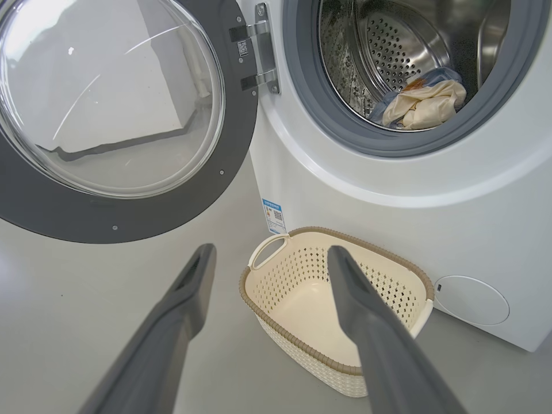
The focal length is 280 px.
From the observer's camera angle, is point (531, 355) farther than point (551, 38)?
Yes

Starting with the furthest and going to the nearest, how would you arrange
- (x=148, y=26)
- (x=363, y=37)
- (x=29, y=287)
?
(x=29, y=287) → (x=363, y=37) → (x=148, y=26)

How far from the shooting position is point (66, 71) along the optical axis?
30.8 centimetres

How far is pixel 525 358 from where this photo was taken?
421 millimetres

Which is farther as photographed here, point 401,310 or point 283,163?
point 283,163

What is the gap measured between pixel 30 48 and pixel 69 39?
1.59 inches

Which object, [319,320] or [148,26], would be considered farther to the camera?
[319,320]

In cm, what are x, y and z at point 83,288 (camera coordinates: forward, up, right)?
(74.3, -22.5, -52.9)

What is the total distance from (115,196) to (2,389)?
21.37 inches

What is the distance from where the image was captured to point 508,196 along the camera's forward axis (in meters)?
0.327

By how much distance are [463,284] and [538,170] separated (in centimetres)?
20.3

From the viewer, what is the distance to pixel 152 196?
1.417 ft

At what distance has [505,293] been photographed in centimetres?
38.8

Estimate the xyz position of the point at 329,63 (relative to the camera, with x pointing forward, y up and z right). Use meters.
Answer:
(0.562, 0.285, 0.108)

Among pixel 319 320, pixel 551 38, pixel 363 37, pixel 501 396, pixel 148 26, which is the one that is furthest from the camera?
pixel 363 37

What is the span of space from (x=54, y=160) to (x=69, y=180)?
0.034 meters

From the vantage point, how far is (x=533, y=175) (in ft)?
0.984

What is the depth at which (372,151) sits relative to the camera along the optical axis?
0.436 meters

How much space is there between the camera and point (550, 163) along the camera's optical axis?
285mm

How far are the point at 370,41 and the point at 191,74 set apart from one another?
0.439 m

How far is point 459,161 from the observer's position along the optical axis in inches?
14.18

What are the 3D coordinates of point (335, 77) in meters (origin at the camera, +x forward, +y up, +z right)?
(0.585, 0.266, 0.124)
